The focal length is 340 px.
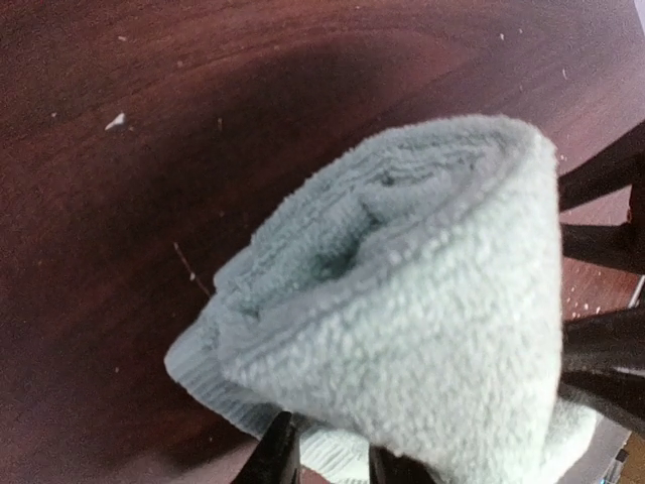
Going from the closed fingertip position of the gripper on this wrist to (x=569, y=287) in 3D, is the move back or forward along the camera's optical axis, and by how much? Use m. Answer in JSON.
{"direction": "forward", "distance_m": 0.085}

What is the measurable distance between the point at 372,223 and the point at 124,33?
82 mm

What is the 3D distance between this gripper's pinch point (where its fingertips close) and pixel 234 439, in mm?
33

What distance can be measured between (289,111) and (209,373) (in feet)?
0.242

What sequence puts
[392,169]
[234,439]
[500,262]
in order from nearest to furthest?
[500,262] < [392,169] < [234,439]

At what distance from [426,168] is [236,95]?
5.3cm

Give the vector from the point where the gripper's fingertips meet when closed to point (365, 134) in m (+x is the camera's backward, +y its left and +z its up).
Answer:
(-0.007, -0.009, 0.089)

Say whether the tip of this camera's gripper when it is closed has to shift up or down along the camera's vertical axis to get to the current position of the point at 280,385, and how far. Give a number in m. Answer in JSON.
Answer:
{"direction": "up", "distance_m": 0.029}

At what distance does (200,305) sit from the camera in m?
0.085

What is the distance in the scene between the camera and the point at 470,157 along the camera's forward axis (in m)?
0.064

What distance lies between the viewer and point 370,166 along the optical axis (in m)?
0.077

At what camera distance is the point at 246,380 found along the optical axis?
6.0 cm

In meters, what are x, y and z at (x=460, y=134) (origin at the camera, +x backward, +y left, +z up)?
(-0.067, -0.028, 0.025)

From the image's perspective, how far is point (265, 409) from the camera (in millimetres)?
85

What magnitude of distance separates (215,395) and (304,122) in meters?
0.079

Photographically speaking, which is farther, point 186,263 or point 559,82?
point 559,82

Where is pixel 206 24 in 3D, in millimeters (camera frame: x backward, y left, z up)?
(-74, 34, 62)

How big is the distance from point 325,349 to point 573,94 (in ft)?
0.712

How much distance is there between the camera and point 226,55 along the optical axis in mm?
78

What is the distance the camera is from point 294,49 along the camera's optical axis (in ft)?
0.282

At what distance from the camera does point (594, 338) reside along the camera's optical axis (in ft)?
0.189

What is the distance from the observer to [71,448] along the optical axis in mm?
71

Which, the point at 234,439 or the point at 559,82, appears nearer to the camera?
the point at 234,439

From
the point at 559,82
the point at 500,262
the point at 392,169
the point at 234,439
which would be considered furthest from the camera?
the point at 559,82

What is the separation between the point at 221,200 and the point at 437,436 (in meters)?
0.074

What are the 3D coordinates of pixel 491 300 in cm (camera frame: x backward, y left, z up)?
(-5.2, -2.7, -0.8)

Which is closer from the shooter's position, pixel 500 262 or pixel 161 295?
pixel 500 262
